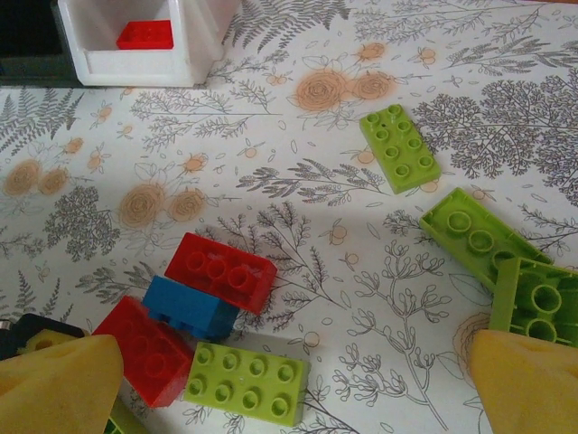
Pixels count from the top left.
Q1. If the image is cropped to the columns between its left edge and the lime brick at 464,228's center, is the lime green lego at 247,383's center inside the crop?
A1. Yes

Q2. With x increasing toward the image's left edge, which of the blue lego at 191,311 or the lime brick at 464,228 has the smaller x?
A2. The lime brick

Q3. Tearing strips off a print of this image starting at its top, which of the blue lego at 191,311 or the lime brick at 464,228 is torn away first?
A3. The lime brick

